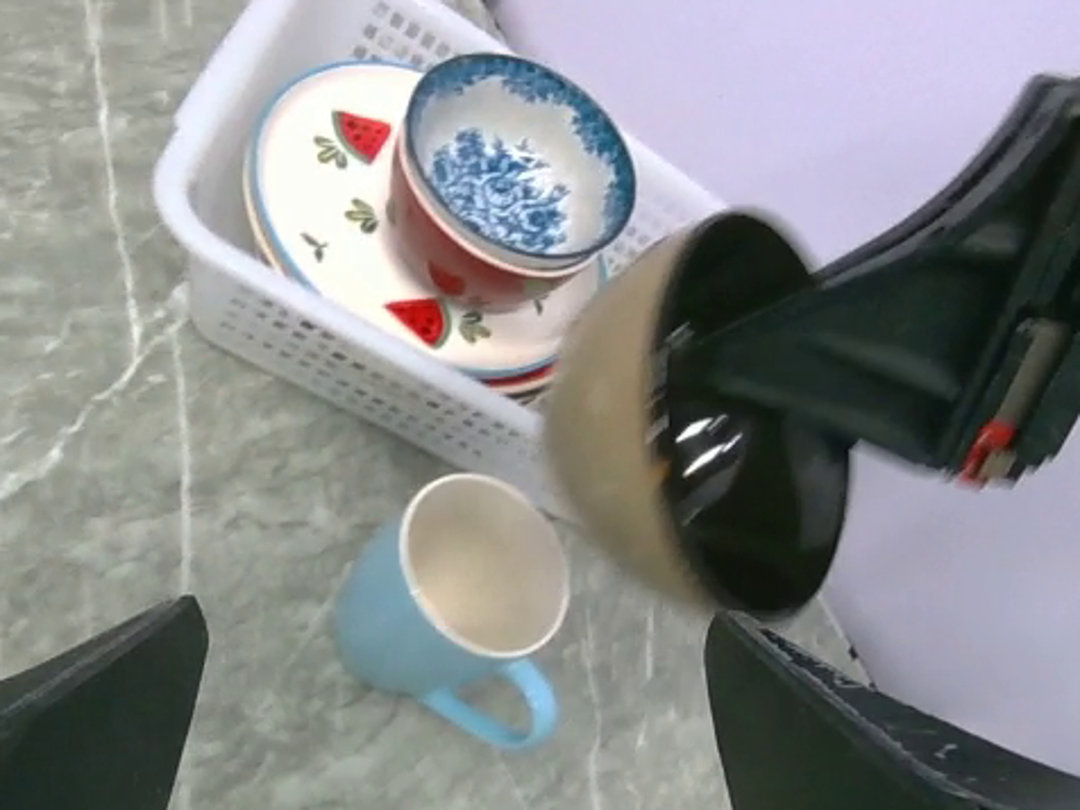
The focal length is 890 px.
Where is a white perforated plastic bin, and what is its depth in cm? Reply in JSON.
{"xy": [305, 19], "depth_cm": 48.3}
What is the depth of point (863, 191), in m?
0.603
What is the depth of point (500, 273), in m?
0.422
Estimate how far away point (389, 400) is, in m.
0.460
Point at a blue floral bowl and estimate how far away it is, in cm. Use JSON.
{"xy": [518, 159], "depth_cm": 47.4}
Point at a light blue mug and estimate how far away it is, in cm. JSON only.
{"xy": [457, 591], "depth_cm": 44.4}
